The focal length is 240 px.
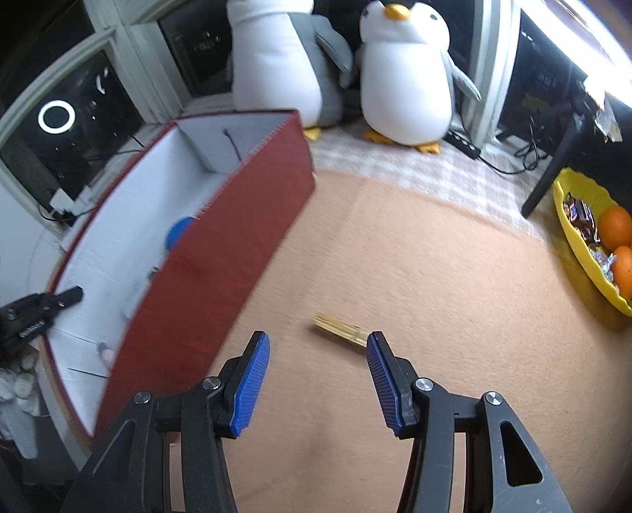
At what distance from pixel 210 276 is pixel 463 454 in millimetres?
239

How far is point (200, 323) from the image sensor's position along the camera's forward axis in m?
0.16

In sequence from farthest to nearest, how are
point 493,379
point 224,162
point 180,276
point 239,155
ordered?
point 224,162 > point 239,155 > point 493,379 > point 180,276

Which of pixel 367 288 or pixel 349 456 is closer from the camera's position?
pixel 349 456

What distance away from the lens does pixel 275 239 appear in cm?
21.8

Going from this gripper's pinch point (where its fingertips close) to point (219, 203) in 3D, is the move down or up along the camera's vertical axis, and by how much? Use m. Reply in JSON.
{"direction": "up", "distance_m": 0.081}

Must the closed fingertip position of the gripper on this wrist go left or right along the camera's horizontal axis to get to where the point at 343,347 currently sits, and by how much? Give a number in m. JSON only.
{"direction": "right", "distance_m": 0.020}

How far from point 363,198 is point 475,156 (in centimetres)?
19.0

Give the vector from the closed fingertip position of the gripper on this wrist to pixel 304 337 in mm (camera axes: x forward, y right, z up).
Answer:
(63, -11, -15)

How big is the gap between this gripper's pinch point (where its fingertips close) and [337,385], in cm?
6.6

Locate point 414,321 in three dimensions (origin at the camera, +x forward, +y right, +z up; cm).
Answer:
(18.4, 7.9, -3.9)

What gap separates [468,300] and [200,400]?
208 mm

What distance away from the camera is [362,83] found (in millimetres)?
231

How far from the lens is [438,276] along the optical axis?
0.650 ft

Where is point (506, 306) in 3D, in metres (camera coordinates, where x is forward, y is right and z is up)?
(0.174, 0.175, -0.030)

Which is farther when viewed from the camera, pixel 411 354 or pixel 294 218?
pixel 294 218

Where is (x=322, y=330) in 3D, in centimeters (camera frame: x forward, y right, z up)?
(19.2, 0.4, -4.5)

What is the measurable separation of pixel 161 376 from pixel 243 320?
89 mm

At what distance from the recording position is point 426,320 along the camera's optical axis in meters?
0.18

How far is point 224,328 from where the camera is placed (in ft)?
0.62

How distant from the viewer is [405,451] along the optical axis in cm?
14.0

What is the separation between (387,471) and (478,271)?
0.629 ft

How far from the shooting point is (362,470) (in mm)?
139

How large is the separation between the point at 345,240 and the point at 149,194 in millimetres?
247

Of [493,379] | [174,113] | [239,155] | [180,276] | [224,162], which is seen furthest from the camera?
[174,113]

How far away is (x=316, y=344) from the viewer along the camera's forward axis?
18.8 cm

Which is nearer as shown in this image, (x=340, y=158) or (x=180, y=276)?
(x=180, y=276)
